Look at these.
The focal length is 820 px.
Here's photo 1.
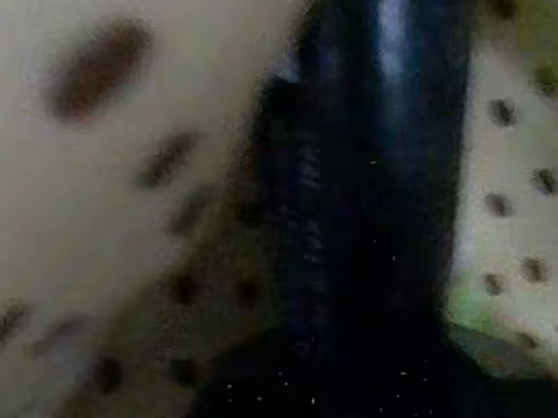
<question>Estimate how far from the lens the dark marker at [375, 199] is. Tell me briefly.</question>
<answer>About 7.2 centimetres.</answer>
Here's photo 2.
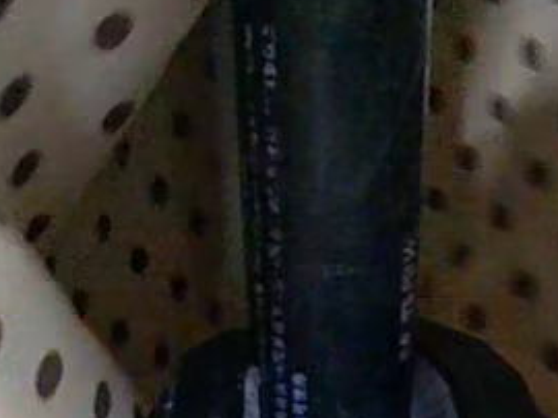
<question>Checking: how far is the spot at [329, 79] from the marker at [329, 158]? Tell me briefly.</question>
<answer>Around 0.7 centimetres.</answer>
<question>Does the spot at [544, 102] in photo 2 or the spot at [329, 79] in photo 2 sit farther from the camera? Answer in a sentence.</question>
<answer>The spot at [544, 102] in photo 2 is further away.</answer>
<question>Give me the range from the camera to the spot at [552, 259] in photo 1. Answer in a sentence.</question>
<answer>Its depth is about 11.3 centimetres.</answer>
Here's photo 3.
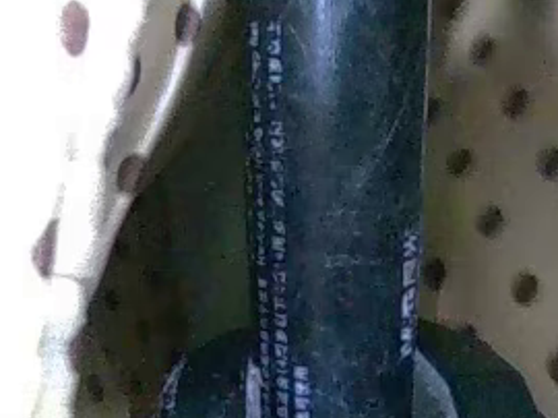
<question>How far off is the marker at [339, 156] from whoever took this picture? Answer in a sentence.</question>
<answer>That's 7.7 centimetres.</answer>
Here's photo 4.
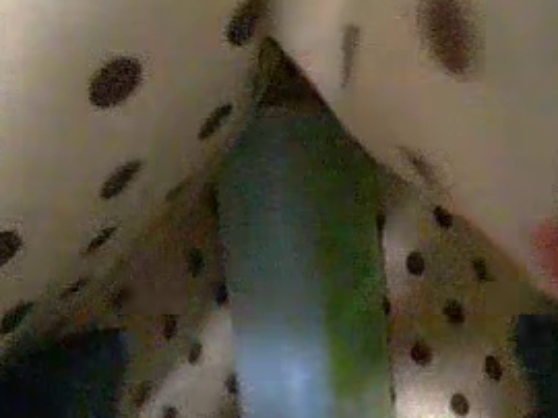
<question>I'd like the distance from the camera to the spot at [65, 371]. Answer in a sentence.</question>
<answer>It's 7.3 centimetres away.</answer>
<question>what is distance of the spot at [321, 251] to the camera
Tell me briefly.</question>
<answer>Around 11.4 centimetres.</answer>
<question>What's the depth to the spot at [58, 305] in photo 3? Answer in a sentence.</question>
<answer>That's 7.4 centimetres.</answer>
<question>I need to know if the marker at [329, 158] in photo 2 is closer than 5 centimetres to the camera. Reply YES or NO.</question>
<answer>NO.</answer>
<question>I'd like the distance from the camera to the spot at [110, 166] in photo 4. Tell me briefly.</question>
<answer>Roughly 7.1 centimetres from the viewpoint.</answer>
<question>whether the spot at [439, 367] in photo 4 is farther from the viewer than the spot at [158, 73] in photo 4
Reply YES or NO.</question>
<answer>YES.</answer>
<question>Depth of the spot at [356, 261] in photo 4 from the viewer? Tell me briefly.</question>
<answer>Somewhere near 11.9 centimetres.</answer>
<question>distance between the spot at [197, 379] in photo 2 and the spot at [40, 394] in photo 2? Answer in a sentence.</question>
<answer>My estimate is 1.6 centimetres.</answer>
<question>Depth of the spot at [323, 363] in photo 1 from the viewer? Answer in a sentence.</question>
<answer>The depth is 8.3 centimetres.</answer>
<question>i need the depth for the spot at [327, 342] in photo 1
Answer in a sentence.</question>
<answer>That's 8.1 centimetres.</answer>
